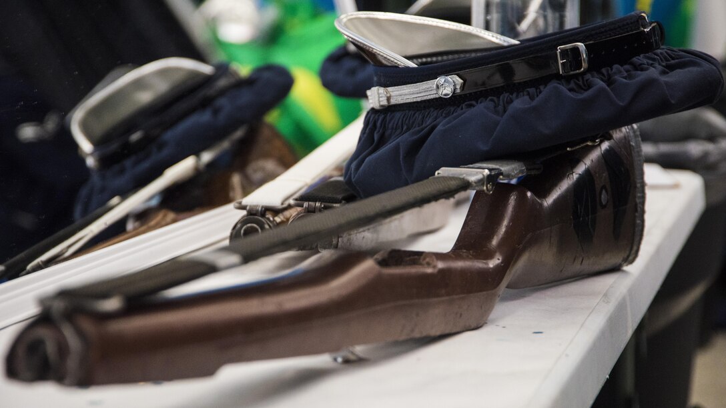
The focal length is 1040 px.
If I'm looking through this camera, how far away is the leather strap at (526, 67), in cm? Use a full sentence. The camera is separated from the leather strap at (526, 67) by 96.9 cm.
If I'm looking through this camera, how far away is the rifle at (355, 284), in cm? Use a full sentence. The camera is separated from the rifle at (355, 284) by 80.9 cm.
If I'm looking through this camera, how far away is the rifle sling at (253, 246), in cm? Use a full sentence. The camera is separated from the rifle sling at (253, 246) by 77.0 cm.
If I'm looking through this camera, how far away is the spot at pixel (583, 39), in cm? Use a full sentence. The camera is separated from the spot at pixel (583, 39) by 96.3 cm.
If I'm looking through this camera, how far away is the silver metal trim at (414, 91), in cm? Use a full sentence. The camera is separated from the silver metal trim at (414, 91) by 102.5 cm.
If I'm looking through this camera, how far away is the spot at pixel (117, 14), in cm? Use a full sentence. The camera is separated from the spot at pixel (117, 14) by 138.8 cm.
